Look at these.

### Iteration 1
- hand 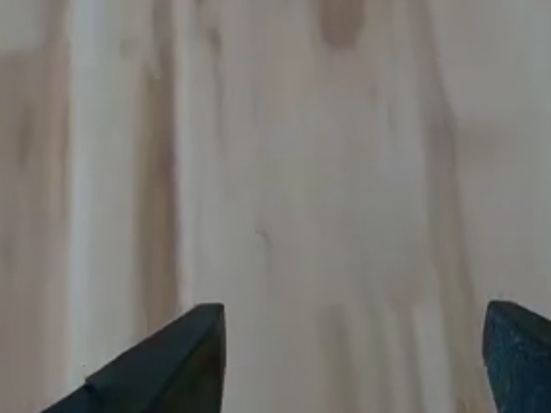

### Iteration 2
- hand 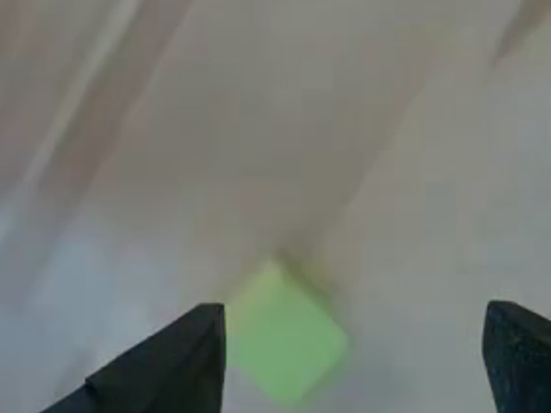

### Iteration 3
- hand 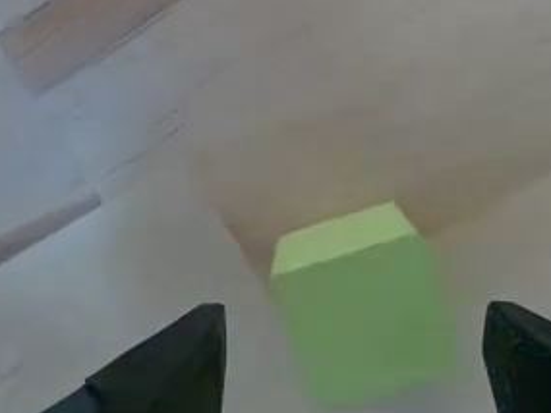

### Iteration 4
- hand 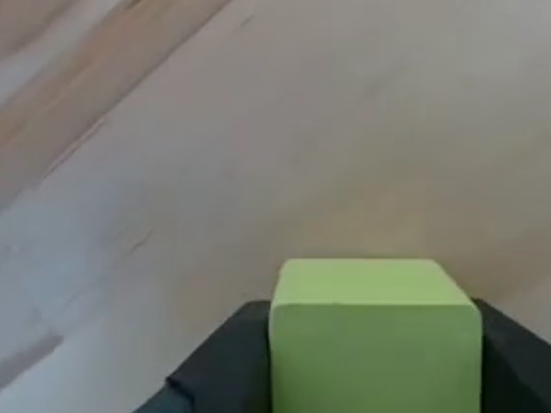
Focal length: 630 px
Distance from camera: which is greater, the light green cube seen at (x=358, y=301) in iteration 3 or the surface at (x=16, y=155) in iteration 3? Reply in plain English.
The surface at (x=16, y=155) in iteration 3 is farther.
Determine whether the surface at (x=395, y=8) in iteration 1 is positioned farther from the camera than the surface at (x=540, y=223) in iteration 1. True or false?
true
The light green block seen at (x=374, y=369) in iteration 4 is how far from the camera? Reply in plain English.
8.5 centimeters or so.
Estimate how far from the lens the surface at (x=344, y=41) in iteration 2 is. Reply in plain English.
I'd say 20.4 centimeters.
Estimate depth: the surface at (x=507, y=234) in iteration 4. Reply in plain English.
Somewhere near 11.3 centimeters.
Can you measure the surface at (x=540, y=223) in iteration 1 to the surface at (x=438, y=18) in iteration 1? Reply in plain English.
8.2 centimeters
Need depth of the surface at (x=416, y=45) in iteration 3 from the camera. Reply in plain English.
Around 13.8 centimeters.
